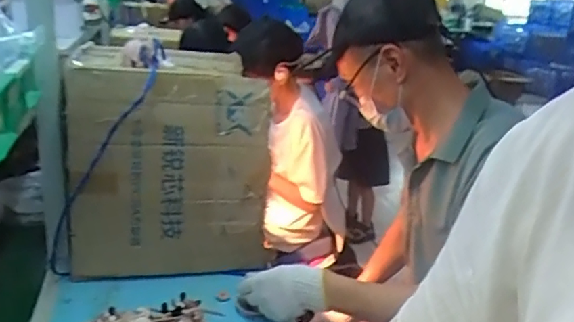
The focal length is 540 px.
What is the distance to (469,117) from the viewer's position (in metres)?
0.928

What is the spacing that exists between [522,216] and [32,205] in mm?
1187

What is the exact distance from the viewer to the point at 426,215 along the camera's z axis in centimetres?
97.4

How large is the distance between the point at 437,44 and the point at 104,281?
77.1 centimetres

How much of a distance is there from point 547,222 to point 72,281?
0.976 meters

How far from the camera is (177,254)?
3.462 feet

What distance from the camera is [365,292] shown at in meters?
0.884

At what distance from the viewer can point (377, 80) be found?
96.4cm

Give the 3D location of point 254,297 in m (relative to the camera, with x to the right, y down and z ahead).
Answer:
(-0.054, 0.231, 0.912)

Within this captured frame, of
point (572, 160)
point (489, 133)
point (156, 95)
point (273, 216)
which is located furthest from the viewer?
point (273, 216)

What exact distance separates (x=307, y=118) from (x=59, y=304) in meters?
0.880

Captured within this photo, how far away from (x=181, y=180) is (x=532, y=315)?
2.758 feet

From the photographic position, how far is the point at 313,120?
63.67 inches

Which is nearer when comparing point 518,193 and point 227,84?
point 518,193

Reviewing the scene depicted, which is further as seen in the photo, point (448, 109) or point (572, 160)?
point (448, 109)

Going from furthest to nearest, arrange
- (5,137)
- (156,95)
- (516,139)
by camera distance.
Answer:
1. (156,95)
2. (5,137)
3. (516,139)

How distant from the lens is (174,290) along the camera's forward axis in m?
1.056

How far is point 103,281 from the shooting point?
103.9 centimetres

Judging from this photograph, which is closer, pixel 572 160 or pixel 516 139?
pixel 572 160

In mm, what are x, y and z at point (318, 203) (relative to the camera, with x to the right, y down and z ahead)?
(94, 126, 1609)

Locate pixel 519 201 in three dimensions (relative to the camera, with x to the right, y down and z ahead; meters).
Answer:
(0.113, 0.020, 0.262)

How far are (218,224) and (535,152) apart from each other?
0.852m

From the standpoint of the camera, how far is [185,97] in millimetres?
1004
